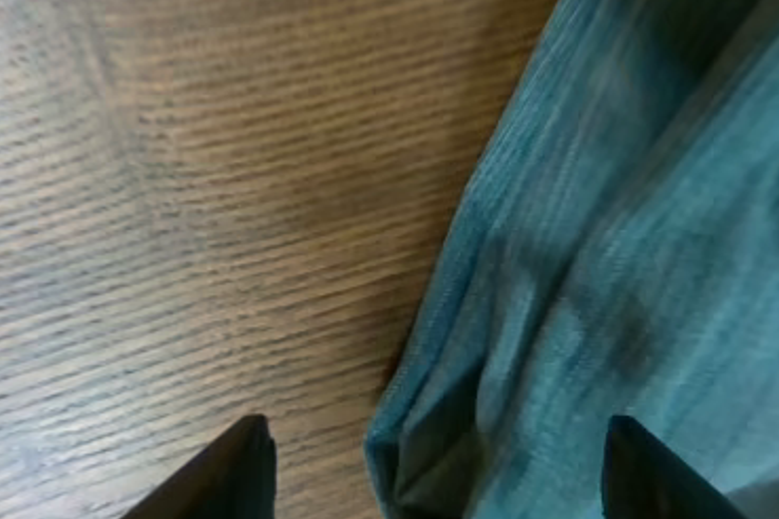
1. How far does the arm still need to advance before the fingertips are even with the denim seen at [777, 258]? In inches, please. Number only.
1.7
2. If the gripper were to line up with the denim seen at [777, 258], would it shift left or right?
right
